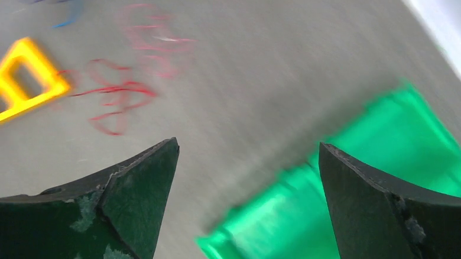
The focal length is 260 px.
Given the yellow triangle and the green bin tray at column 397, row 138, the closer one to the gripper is the green bin tray.
